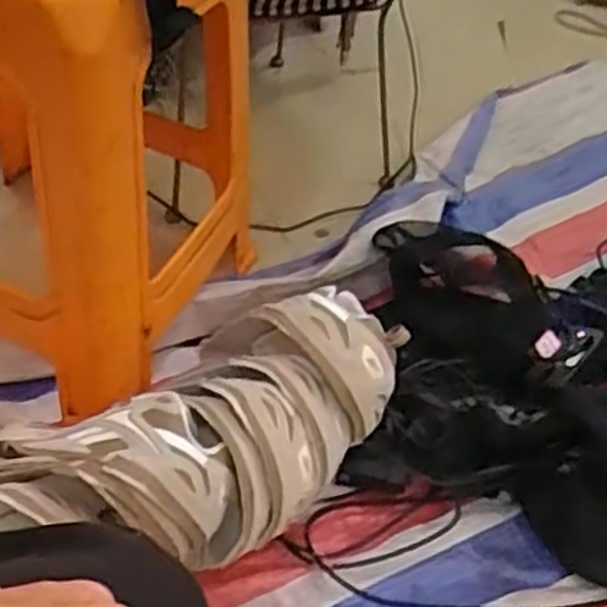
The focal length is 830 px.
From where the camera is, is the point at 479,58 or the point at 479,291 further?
the point at 479,58

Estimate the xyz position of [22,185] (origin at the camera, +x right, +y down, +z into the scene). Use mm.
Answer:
(-403, -170, 1159)

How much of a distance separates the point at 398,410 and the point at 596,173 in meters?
0.637

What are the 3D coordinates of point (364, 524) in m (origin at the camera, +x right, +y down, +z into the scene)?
(0.061, 0.229, 0.876)

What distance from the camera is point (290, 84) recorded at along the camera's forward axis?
1466mm

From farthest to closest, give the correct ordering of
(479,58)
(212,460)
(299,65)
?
(479,58) > (299,65) > (212,460)

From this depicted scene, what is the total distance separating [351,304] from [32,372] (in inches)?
14.42

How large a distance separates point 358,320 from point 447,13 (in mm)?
980

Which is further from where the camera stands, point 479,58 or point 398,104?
point 479,58

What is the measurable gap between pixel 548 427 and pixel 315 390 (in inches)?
9.67

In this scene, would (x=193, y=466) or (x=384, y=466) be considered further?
(x=384, y=466)

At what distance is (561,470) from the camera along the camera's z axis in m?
0.877

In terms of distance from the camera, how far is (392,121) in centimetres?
136.7

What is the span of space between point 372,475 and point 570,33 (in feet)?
3.813

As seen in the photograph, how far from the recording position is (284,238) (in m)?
1.182

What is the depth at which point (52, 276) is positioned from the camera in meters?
0.806

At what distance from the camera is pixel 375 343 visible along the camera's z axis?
83.3cm

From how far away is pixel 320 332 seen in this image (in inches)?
31.66

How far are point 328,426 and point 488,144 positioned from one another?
705 millimetres

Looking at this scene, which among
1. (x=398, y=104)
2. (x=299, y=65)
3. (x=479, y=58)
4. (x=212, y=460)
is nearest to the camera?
(x=212, y=460)

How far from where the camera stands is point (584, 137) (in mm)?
1431

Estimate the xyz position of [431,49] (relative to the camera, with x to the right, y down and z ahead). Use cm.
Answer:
(22.8, -46.0, 155.1)

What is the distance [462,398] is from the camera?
3.050ft
